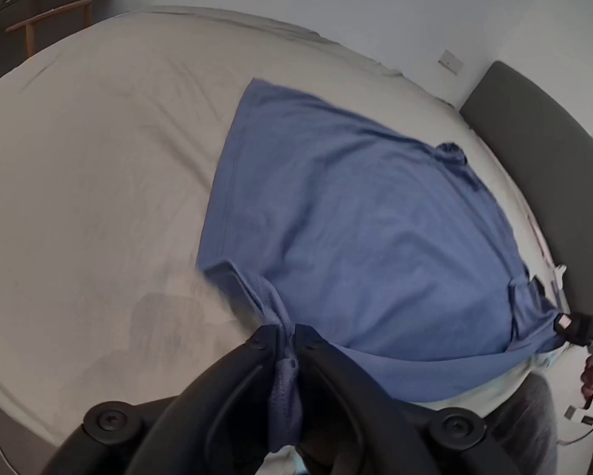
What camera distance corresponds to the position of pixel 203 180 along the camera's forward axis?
21.3cm

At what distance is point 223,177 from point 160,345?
161 millimetres

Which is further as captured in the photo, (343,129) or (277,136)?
(343,129)

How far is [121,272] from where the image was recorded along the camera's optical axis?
147 mm

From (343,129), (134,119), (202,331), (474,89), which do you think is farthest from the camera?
(474,89)

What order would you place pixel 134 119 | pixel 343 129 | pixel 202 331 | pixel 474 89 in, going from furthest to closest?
1. pixel 474 89
2. pixel 343 129
3. pixel 134 119
4. pixel 202 331

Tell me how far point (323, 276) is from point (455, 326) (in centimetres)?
17.5

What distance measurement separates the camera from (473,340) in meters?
0.224

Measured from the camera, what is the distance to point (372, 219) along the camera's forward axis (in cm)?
26.4

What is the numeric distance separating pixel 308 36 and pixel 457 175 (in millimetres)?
876

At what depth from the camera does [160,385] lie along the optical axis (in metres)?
0.121

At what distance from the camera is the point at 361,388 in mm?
64

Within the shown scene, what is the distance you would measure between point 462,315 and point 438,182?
26.7 cm

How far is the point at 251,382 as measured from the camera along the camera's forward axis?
0.227ft

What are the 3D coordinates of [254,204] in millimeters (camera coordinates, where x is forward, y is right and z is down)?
(217, -39, -31)

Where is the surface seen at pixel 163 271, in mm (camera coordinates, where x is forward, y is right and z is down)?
(161, -100, 26)

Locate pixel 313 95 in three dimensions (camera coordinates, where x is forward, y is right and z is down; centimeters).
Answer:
(40.2, 3.4, -27.0)

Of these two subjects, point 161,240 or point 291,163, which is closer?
point 161,240

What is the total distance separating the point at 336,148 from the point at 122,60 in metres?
0.453

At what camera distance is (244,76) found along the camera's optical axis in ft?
1.201

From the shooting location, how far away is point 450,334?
21.4 cm

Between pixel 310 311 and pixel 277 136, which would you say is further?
pixel 277 136

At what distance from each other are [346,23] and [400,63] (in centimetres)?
39.1
